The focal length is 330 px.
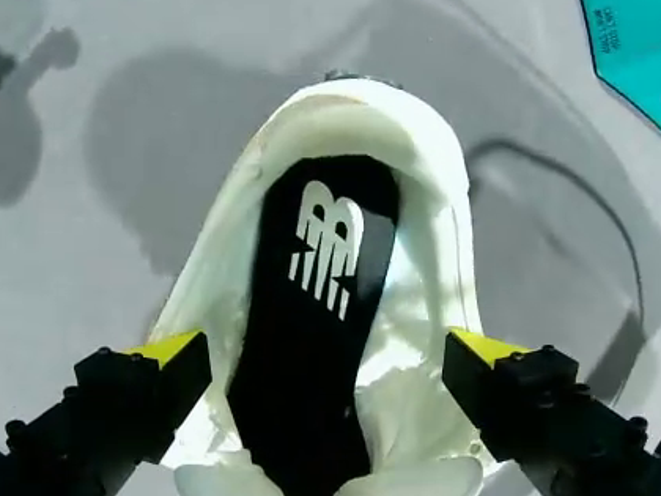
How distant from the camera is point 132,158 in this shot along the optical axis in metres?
0.163

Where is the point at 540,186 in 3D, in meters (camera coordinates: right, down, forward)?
(0.154, -0.041, 0.207)

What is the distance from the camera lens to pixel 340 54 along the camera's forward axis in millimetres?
174

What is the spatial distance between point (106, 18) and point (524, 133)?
1.000ft

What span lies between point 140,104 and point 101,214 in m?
0.069

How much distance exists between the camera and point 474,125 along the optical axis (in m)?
0.193

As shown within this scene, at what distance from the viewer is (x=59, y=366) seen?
0.550ft

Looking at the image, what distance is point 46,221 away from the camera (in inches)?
6.16

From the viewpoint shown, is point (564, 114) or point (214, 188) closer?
point (214, 188)

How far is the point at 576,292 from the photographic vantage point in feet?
0.741

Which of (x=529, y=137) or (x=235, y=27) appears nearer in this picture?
(x=235, y=27)

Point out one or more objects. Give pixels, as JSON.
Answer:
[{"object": "shoe", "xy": [438, 249]}]

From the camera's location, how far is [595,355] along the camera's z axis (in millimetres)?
243

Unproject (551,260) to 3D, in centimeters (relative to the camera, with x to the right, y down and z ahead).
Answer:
(16.9, 1.4, 21.6)

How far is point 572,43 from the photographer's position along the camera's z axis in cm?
20.0

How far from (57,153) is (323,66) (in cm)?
17.8

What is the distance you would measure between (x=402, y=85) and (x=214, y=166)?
12.1cm

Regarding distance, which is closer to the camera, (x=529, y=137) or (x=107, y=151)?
(x=107, y=151)
